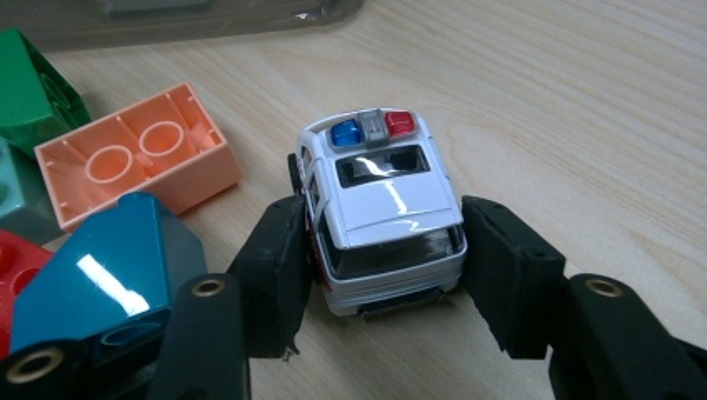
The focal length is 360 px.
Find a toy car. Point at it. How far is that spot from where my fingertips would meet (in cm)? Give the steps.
Where the fingertips would meet: pixel (381, 221), depth: about 11.2 cm
Toy car: pixel (367, 167), depth: about 7.3 cm
Forward = object depth - fingertip depth = 7.3 - 11.2 = -3.9 cm
Right of the fingertips: about -0.6 cm
Down from the fingertips: about -1.3 cm
Distance = sqrt(forward^2 + right^2 + down^2) = sqrt((-3.9)^2 + (-0.6)^2 + (-1.3)^2) = 4.2 cm
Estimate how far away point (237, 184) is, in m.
0.13
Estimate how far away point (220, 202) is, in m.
0.12
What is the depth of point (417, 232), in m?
0.07
